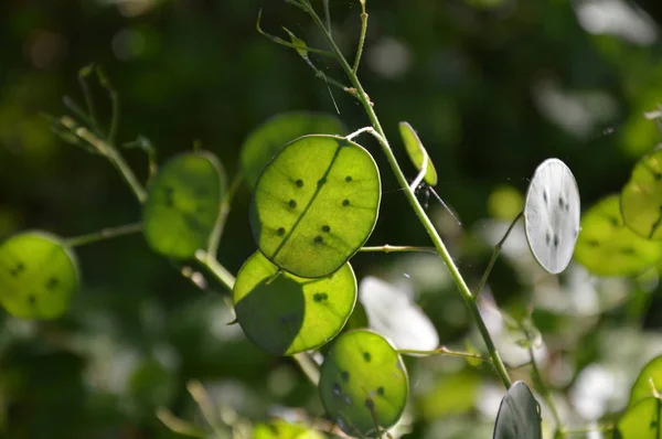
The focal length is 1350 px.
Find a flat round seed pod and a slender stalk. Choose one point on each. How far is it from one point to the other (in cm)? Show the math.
Flat round seed pod: at (316, 204), depth ≈ 37.4 cm
Slender stalk: at (444, 353), depth ≈ 40.7 cm
Offset across the image ≈ 5.9 cm
Depth offset = 40.7 − 37.4 = 3.3 cm
Distance = √(offset across the image² + depth offset²) = √(5.9² + 3.3²) = 6.8 cm
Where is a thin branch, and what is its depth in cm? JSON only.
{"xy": [495, 255], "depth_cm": 39.3}
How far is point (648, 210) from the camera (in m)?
0.425
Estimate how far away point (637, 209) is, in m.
0.427
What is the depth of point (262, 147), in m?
0.482
